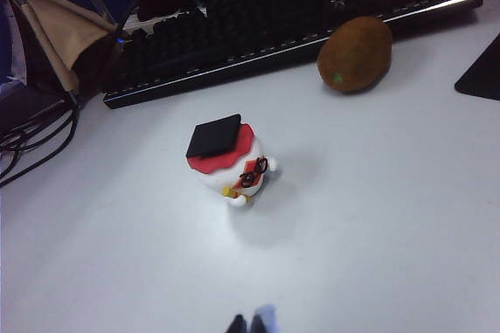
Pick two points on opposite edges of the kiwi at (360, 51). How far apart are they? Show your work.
Actual size: about 7.1 cm
Endpoints: (327, 86), (387, 25)
Size in the image = sqrt((387 - 327)^2 + (86 - 25)^2) = 86 px
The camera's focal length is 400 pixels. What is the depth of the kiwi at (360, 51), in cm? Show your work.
Depth = focal length * actual size / size in the image = 400 * 7.1 / 86 = 33.0 cm
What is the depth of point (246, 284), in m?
0.25
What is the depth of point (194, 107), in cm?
43.8
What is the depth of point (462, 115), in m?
0.29
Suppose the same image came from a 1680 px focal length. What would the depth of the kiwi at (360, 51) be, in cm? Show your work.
Depth = focal length * actual size / size in the image = 1680 * 7.1 / 86 = 138.7 cm
